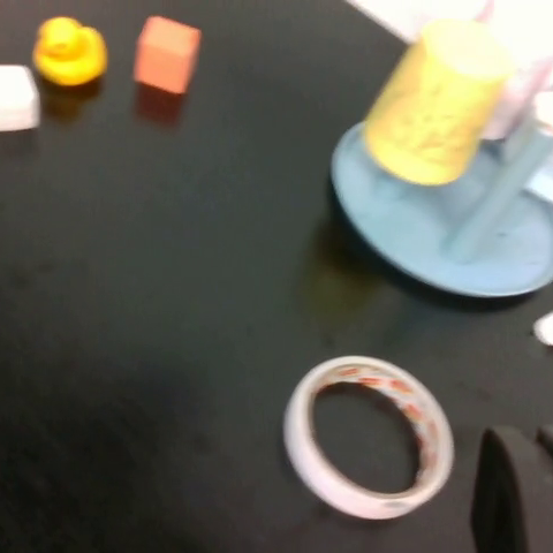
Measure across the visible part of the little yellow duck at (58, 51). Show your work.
Physical span ≈ 5.4 cm
Edges: (33, 51), (106, 51)
Span in the image = 106 - 33 = 73 px
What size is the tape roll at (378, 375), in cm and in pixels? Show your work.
Physical span ≈ 9.0 cm
Edges: (305, 376), (429, 499)
Span in the image = sqrt((429 - 305)^2 + (499 - 376)^2) = 175 px
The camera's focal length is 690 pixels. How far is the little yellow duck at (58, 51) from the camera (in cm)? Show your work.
Distance from the camera = focal length * physical span / span in the image = 690 * 5.4 / 73 = 51.0 cm
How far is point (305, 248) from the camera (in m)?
0.468
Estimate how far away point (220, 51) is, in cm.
56.6
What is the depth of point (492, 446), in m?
0.107
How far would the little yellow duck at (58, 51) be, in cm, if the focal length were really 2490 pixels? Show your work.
Distance from the camera = focal length * physical span / span in the image = 2490 * 5.4 / 73 = 184.2 cm
